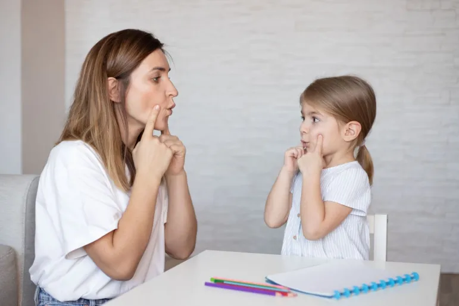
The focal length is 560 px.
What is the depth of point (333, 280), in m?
1.026
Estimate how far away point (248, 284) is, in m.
0.986
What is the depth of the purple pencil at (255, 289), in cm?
95.4
